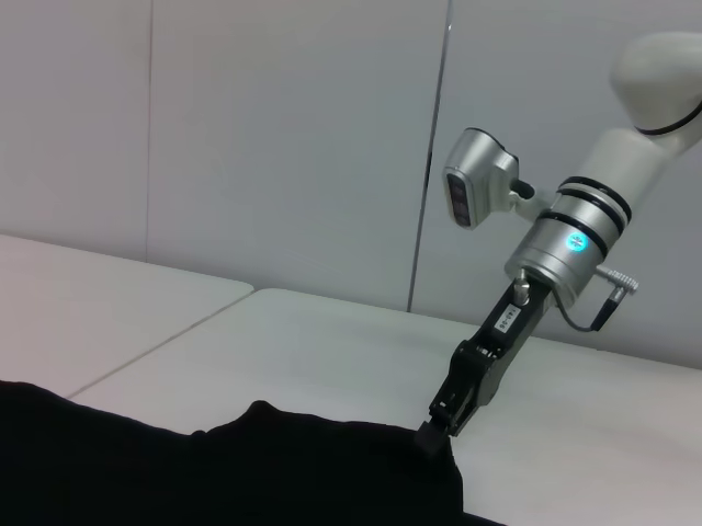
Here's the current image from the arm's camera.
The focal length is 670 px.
i need the depth for the shirt near <221, 471>
Answer in inches.
=> About 18 inches.
how far away is the shirt near <221, 471> from the spot at <598, 216>
Answer in inches.
=> About 12 inches.
What's the camera depth reading for the spot at <595, 374> (inches)?
=> About 28 inches.
At what distance from the camera does the spot at <598, 216> appear (inches)?
=> About 19 inches.
